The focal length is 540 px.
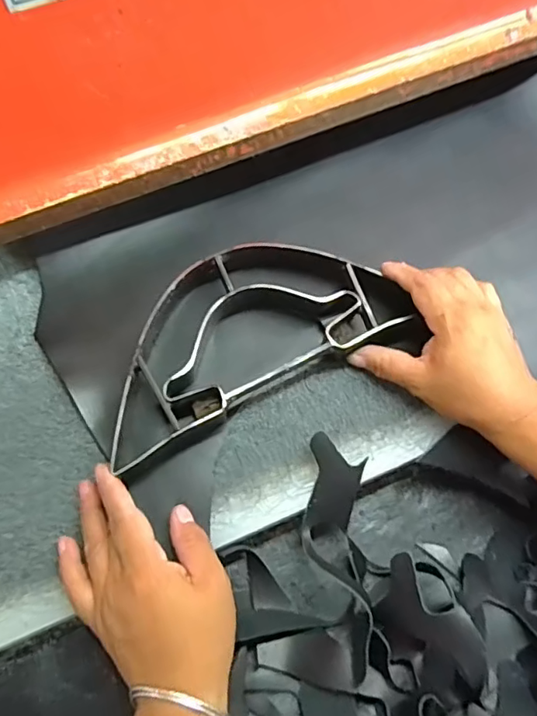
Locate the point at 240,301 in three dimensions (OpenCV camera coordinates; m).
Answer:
(-0.023, -0.045, 0.428)

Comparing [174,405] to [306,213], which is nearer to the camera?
[174,405]

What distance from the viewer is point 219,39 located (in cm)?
36.3

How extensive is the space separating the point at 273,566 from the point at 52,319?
25.8 centimetres

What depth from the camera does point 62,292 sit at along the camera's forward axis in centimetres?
43.6

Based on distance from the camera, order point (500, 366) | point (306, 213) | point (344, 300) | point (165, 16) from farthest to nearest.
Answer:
point (306, 213)
point (344, 300)
point (500, 366)
point (165, 16)

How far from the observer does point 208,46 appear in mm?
364

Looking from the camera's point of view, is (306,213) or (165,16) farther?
(306,213)

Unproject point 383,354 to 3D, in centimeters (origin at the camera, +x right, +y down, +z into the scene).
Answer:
(8.5, -0.3, 40.3)

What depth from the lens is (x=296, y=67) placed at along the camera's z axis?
424 mm

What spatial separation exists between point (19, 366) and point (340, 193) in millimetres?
326

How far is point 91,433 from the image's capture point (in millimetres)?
401

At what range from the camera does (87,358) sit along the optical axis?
0.416 metres

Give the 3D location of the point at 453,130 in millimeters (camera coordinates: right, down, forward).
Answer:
(173, -213, 507)

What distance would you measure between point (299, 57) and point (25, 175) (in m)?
0.226

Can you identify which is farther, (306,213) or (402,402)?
(306,213)

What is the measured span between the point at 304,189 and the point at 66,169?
22.7cm

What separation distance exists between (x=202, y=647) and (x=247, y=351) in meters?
0.207

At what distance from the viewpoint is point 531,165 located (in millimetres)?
492

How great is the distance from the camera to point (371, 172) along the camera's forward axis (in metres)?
0.519

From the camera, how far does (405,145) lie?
1.700 ft

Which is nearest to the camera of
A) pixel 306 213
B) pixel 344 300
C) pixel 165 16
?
pixel 165 16

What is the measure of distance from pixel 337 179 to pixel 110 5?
0.269 metres
